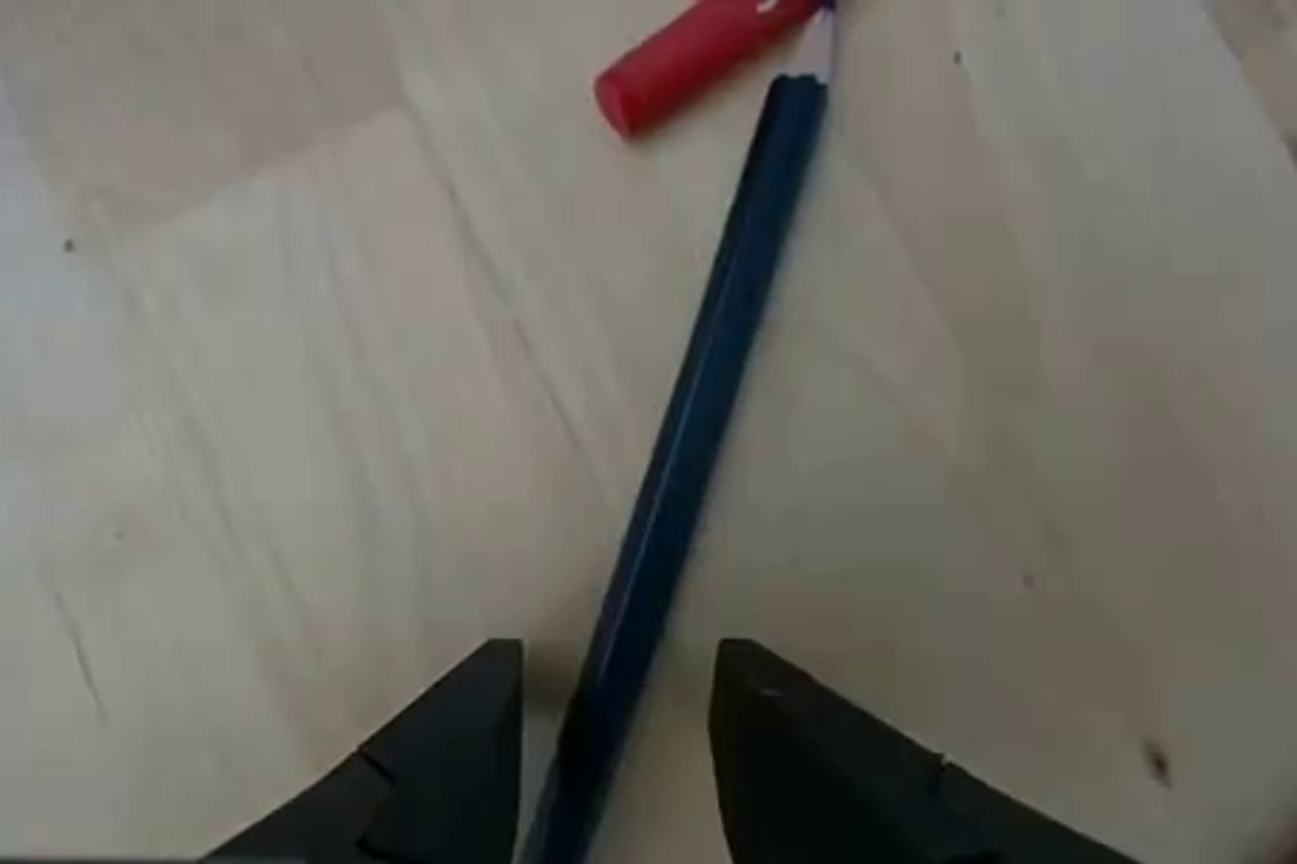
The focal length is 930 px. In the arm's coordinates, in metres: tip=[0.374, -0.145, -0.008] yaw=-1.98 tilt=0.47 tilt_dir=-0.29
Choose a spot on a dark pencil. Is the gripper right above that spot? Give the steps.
Dark pencil: pixel (682, 429)
Where the gripper would land: (627, 683)
Gap right in the image: about 0.007 m
Gap up in the image: about 0.029 m
Image right, in the arm's axes = (cos(yaw), sin(yaw)) = (cos(-1.98), sin(-1.98)) = (-0.398, -0.917)
Image up, in the arm's axes = (-sin(yaw), cos(yaw)) = (0.917, -0.398)
Move = gap right * image right + gap up * image up = 0.007 * (-0.398, -0.917) + 0.029 * (0.917, -0.398) = (0.024, -0.018) m
Target = tip + move = (0.374, -0.145) + (0.024, -0.018) = (0.398, -0.163) m
Length of the move = sqrt(0.024^2 + (-0.018)^2) = 0.030 m
Lined up (within 0.02 m)? 0.030 >= 0.02, so no
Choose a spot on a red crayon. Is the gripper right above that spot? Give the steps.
Red crayon: pixel (708, 47)
Where the gripper would land: (627, 683)
Gap right in the image: about 0.010 m
Gap up in the image: about 0.074 m
Image right, in the arm's axes = (cos(yaw), sin(yaw)) = (cos(-1.98), sin(-1.98)) = (-0.398, -0.917)
Image up, in the arm's axes = (-sin(yaw), cos(yaw)) = (0.917, -0.398)
Move = gap right * image right + gap up * image up = 0.010 * (-0.398, -0.917) + 0.074 * (0.917, -0.398) = (0.064, -0.039) m
Target = tip + move = (0.374, -0.145) + (0.064, -0.039) = (0.438, -0.184) m
Length of the move = sqrt(0.064^2 + (-0.039)^2) = 0.075 m
Lined up (within 0.02 m)? 0.075 >= 0.02, so no
